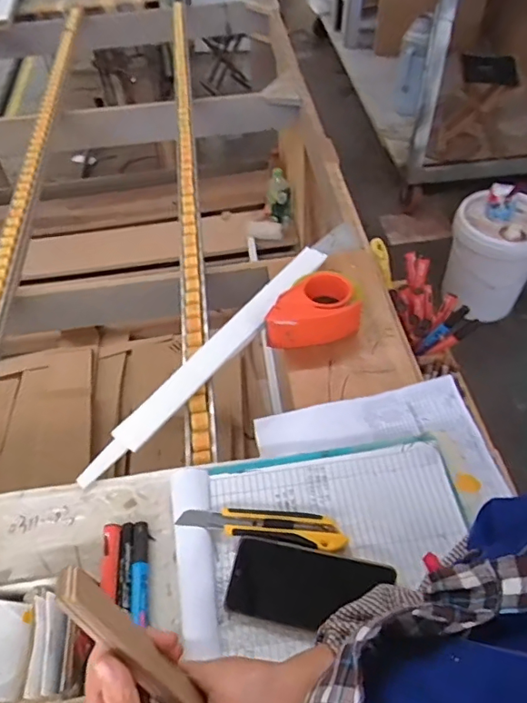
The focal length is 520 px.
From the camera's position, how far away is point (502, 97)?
1.705 m

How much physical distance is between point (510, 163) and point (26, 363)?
1.784 meters

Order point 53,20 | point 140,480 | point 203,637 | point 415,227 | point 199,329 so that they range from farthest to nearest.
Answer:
point 415,227 > point 53,20 > point 199,329 > point 140,480 > point 203,637

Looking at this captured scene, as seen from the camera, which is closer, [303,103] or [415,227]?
[303,103]

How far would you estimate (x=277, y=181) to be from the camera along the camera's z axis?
1.698 m

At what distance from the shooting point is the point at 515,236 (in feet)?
5.123

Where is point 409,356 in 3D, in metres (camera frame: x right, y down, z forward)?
(0.219, 0.008, 0.785)

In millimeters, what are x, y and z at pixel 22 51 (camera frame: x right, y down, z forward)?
(-771, -960, 1670)

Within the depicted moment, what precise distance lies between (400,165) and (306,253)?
138.6cm

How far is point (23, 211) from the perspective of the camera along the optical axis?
1.043 metres

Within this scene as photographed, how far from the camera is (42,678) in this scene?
45.7cm

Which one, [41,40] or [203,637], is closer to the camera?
[203,637]

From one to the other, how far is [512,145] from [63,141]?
151.0 cm

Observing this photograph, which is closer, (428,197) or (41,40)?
(41,40)

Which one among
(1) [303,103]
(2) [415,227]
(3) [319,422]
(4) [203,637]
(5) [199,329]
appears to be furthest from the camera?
(2) [415,227]

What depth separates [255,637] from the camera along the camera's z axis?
1.687 ft

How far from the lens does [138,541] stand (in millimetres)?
575

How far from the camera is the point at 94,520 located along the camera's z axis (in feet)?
1.974

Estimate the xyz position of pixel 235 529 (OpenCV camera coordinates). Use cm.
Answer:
(-3.0, 19.3, 56.4)

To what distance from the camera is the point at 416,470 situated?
1.968 feet

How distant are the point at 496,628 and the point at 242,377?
3.497 ft

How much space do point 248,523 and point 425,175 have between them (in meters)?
1.828

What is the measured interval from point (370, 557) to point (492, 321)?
150.0 centimetres
